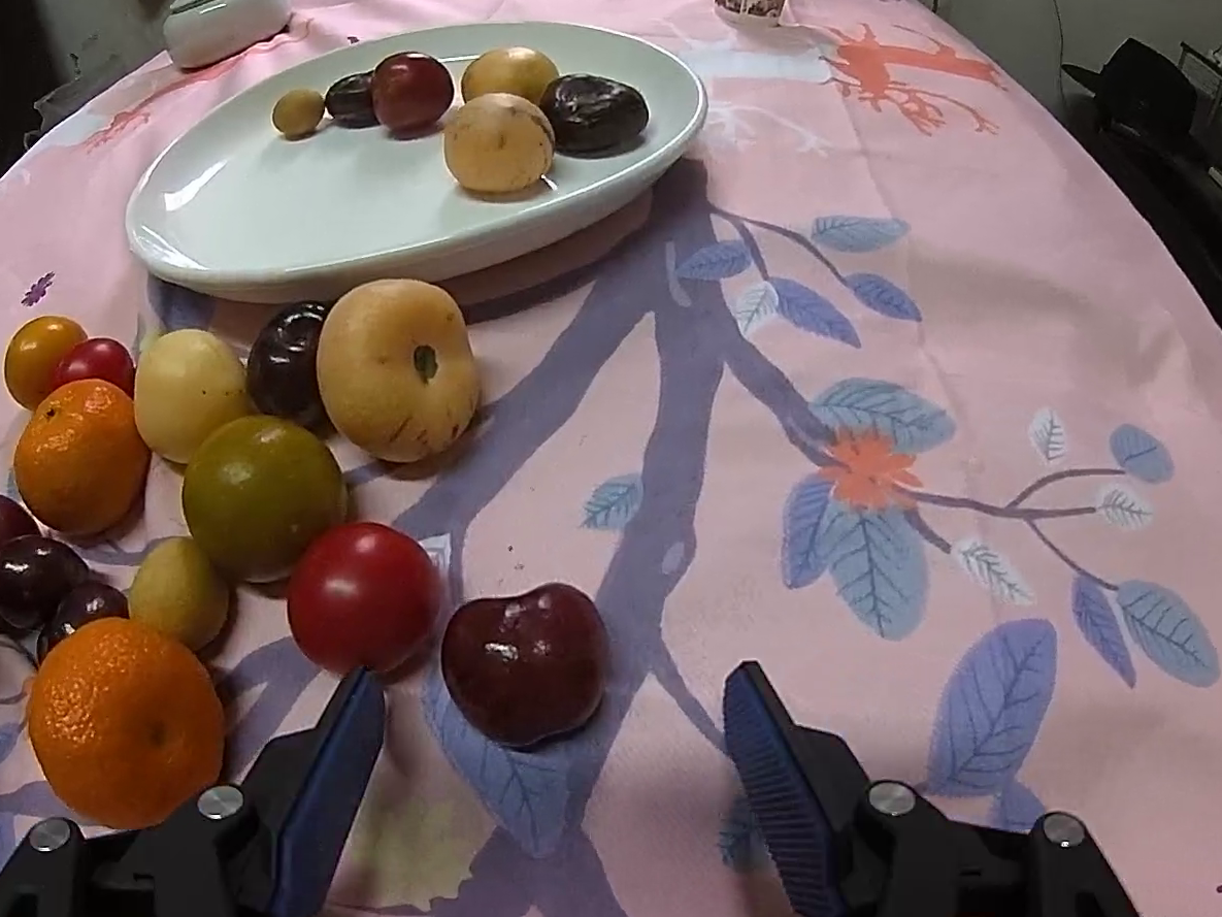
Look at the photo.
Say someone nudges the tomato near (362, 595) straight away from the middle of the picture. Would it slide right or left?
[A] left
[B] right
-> [A]
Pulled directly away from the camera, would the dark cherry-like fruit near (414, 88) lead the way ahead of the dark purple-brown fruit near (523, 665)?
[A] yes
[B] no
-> [A]
